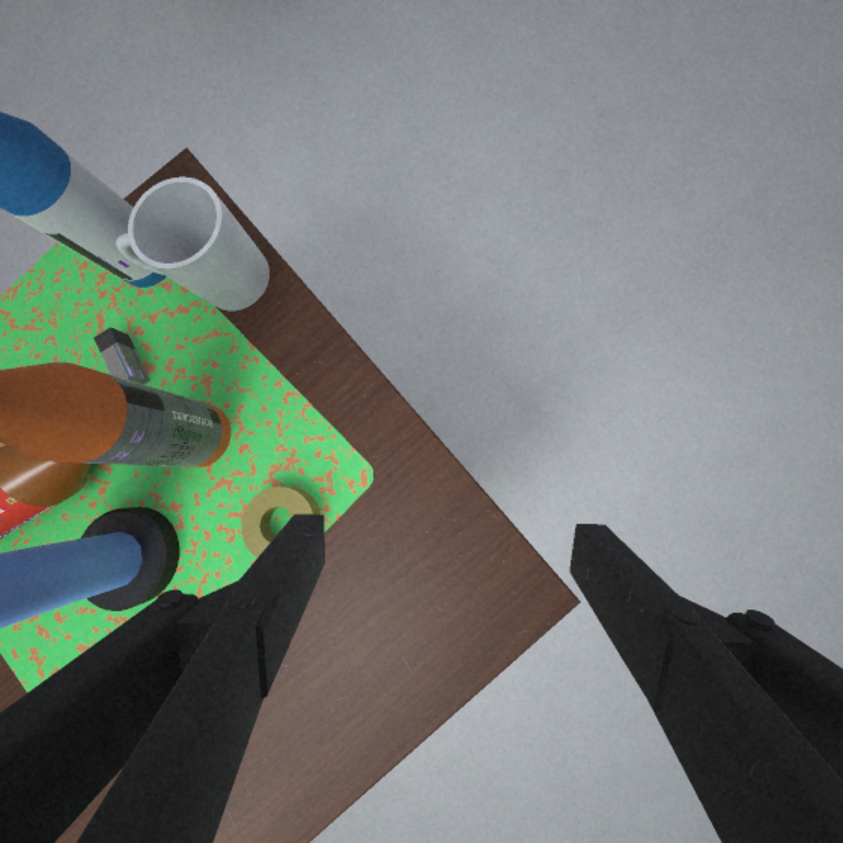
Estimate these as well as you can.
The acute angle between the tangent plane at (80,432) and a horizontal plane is 66°.
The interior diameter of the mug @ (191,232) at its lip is 2.9 inches.
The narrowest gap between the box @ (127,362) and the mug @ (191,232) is 2.7 inches.
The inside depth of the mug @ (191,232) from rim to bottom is 3.3 inches.
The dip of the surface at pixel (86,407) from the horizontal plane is 65°.
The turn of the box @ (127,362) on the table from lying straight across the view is 59°.
